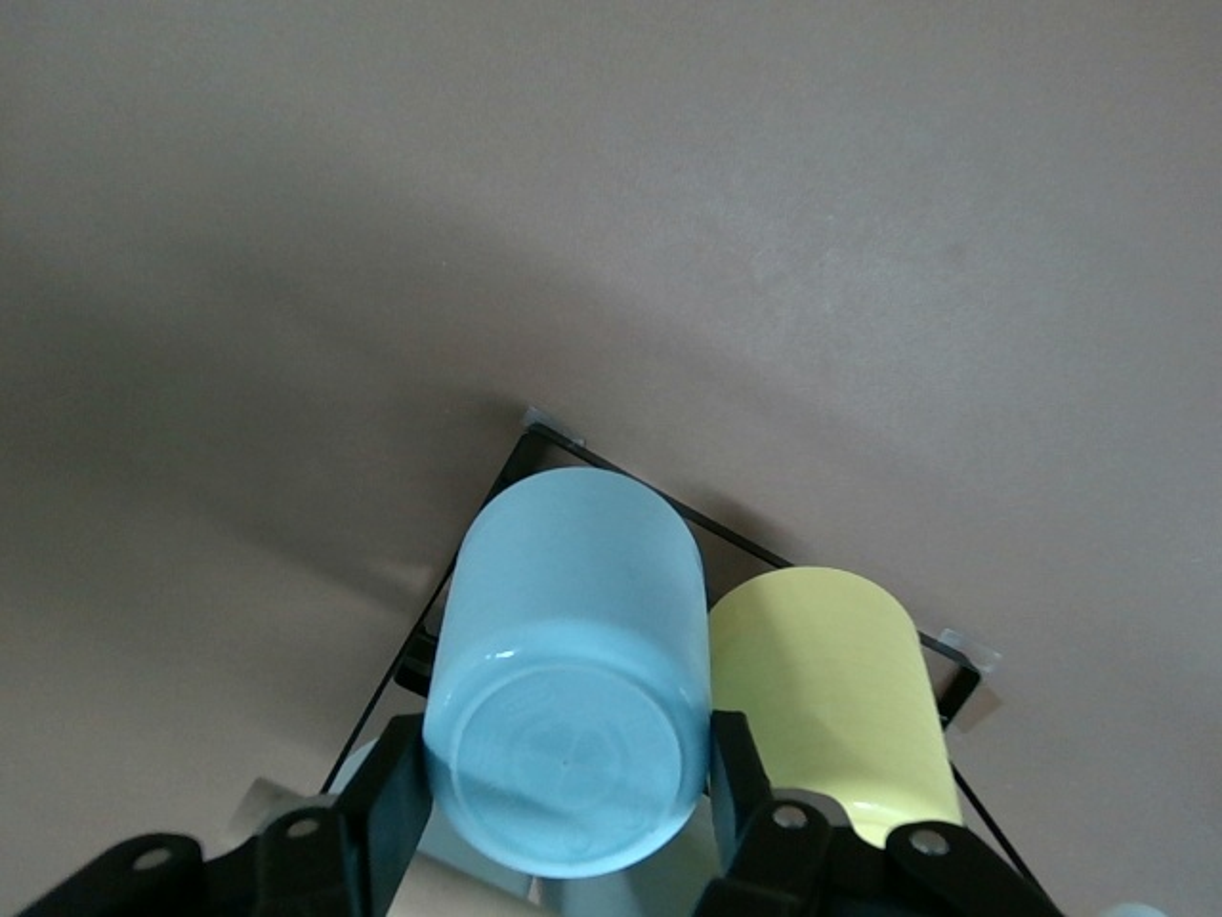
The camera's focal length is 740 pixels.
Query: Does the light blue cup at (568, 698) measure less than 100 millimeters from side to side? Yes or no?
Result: Yes
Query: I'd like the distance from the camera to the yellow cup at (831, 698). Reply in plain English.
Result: The scene depth at the yellow cup at (831, 698) is 201 millimeters.
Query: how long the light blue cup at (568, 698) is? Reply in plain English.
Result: The length of the light blue cup at (568, 698) is about 102 millimeters.
